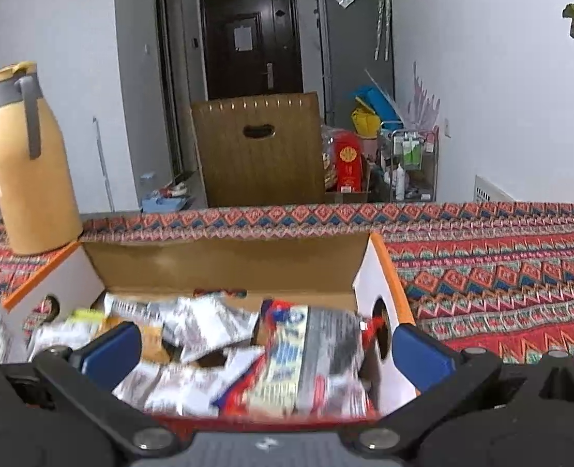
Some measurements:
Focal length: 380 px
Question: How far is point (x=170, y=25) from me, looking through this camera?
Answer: It's roughly 3406 millimeters from the lens.

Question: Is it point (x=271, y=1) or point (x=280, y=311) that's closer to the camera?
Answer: I'd say point (x=280, y=311).

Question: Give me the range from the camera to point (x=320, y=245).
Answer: About 374 millimeters from the camera.

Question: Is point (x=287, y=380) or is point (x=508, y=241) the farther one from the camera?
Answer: Point (x=508, y=241) is more distant.

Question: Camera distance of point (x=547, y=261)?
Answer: I'd estimate 418 millimeters.

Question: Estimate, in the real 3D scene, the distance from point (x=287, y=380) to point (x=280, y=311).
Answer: It's about 76 millimeters.

